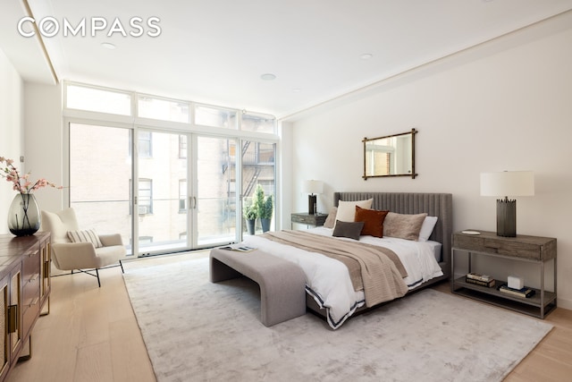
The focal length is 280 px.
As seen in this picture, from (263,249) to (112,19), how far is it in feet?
9.79

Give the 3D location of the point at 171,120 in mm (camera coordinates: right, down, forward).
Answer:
(-2208, -1358, 5410)

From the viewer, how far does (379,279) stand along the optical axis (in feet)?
9.09

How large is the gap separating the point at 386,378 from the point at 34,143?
5.23 meters

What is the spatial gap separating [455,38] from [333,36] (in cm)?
141

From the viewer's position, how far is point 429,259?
3.38m

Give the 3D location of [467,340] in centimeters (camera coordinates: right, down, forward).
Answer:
(148, 121, 229)

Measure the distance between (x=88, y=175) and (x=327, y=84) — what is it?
4265 mm

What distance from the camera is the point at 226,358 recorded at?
2.08m

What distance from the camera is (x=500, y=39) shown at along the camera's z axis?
3.07m

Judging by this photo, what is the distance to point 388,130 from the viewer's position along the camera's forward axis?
4.55 m

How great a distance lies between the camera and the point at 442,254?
3.72m

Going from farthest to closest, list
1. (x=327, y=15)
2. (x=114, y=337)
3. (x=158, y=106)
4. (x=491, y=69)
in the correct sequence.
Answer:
(x=158, y=106), (x=491, y=69), (x=327, y=15), (x=114, y=337)

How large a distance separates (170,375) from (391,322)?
6.20 feet

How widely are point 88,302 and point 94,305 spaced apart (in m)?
0.14

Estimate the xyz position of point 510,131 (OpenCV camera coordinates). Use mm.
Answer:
(2584, -688, 3234)

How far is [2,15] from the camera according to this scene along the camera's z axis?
8.11 ft

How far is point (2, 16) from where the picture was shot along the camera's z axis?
2484mm

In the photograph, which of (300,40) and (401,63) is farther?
(401,63)

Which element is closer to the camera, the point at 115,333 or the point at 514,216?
the point at 115,333

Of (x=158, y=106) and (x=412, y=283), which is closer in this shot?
(x=412, y=283)

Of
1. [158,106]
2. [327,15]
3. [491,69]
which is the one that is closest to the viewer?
[327,15]

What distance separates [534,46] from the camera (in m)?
3.07
